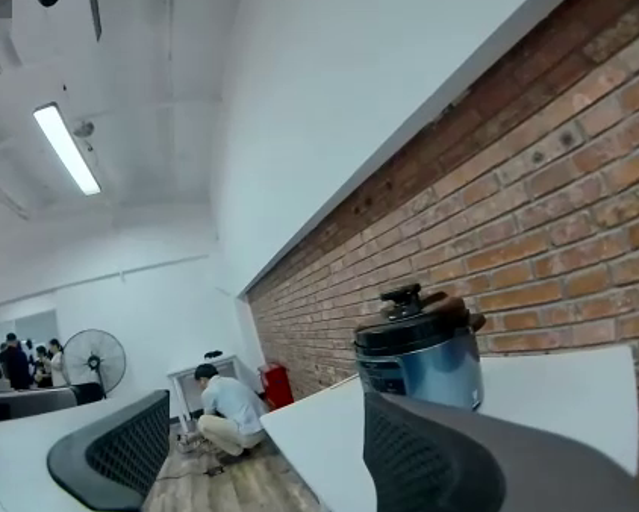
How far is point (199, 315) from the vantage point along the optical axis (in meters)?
2.569

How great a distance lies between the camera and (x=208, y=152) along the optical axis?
252.1 cm

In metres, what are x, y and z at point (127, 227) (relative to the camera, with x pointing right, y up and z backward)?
(-2.633, 0.477, -2.499)

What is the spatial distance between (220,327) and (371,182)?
2.563 metres

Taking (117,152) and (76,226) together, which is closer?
(117,152)

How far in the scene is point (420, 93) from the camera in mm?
523

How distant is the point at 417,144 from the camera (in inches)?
28.14

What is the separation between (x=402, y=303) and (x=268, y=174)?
3.631ft

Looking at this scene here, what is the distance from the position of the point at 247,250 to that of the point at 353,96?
1.530 m

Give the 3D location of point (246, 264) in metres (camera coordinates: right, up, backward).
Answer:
(-0.675, -0.070, -2.046)

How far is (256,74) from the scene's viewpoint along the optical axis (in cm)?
116.2

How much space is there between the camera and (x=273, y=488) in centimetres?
94.5

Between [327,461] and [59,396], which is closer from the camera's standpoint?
[59,396]

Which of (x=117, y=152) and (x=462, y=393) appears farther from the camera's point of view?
(x=117, y=152)

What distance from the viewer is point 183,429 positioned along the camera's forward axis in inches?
71.52

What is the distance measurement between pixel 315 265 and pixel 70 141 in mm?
2322

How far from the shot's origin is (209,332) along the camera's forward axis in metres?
2.554
